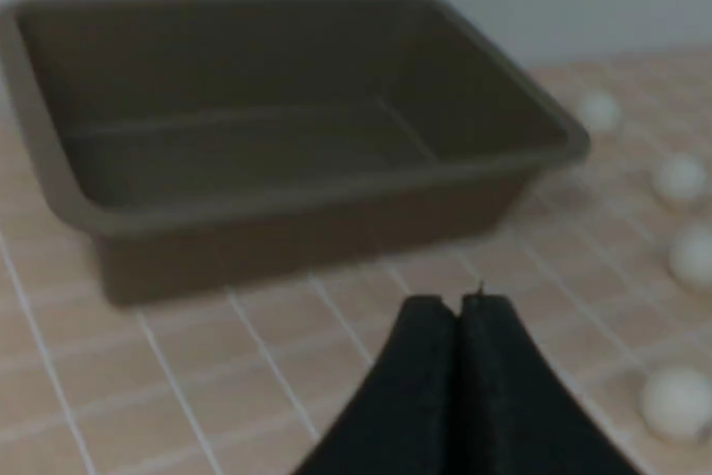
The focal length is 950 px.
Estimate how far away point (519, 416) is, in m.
0.086
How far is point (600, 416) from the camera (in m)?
0.501
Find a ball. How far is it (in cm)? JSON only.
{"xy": [681, 404], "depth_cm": 49.8}
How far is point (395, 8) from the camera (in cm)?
67.3
